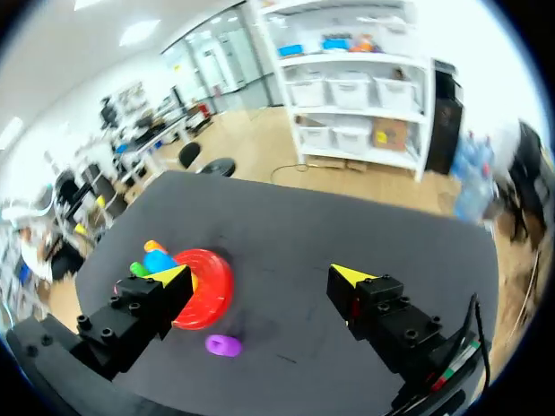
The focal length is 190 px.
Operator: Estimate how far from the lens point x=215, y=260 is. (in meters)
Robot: 0.341 m
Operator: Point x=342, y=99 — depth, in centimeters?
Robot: 107.9 cm
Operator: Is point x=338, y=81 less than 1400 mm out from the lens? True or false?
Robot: true
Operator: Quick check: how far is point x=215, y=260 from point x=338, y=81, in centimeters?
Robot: 123.8 cm
